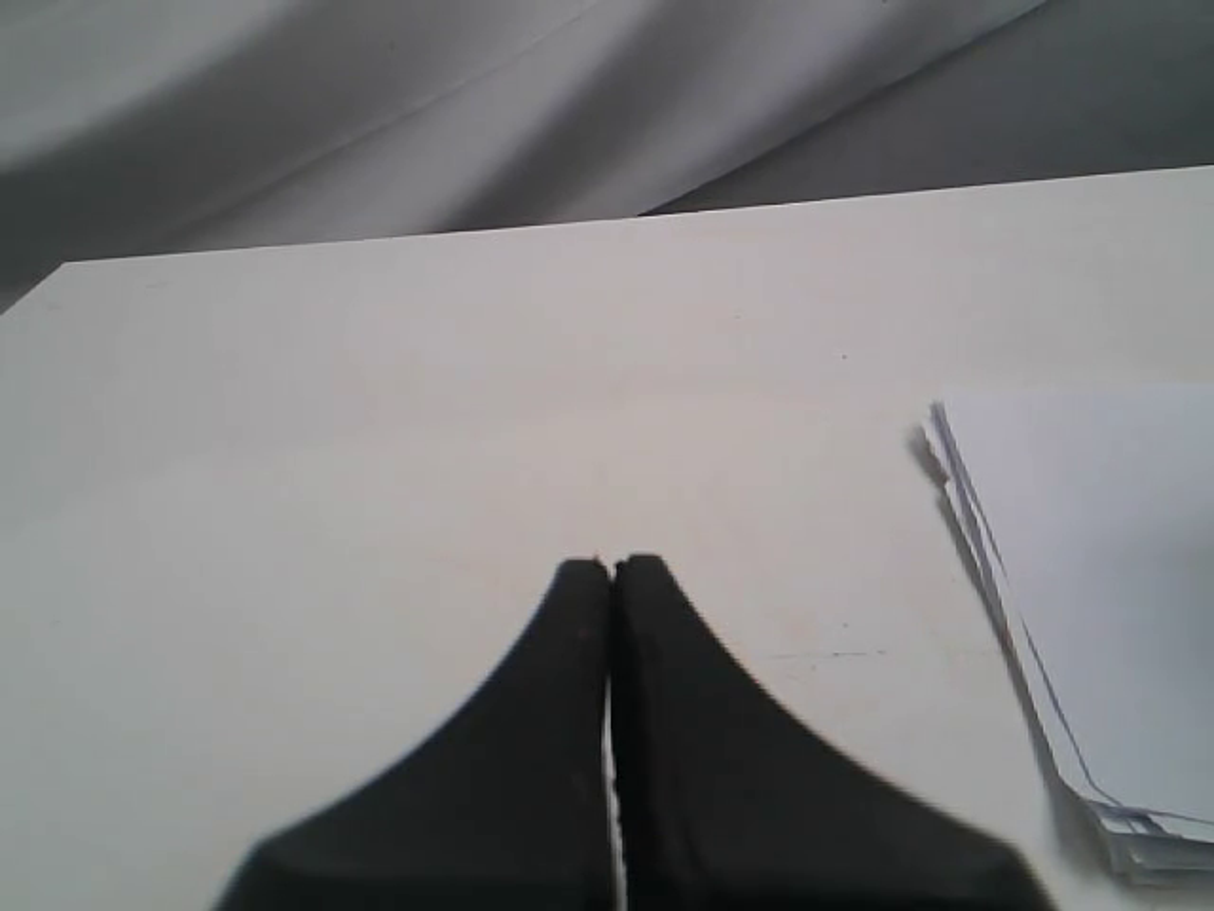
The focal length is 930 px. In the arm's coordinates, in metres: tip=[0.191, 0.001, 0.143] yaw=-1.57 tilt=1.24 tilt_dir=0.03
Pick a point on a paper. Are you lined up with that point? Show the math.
Paper: at (1101, 572)
Spot straight below the gripper: below the image
Offset right in the image: about 0.162 m
Offset up in the image: about 0.152 m
Image right, in the arm's axes = (cos(yaw), sin(yaw)) = (cos(-1.57), sin(-1.57)) = (0.001, -1.000)
Image up, in the arm's axes = (-sin(yaw), cos(yaw)) = (1.000, 0.001)
Move = offset right * image right + offset up * image up = 0.162 * (0.001, -1.000) + 0.152 * (1.000, 0.001) = (0.152, -0.162) m
Goal = tip + move = (0.191, 0.001) + (0.152, -0.162) = (0.343, -0.161) m
Distance to move = sqrt(0.152^2 + (-0.162)^2) = 0.222 m
Lined up (within 0.02 m)? 0.222 >= 0.02, so no
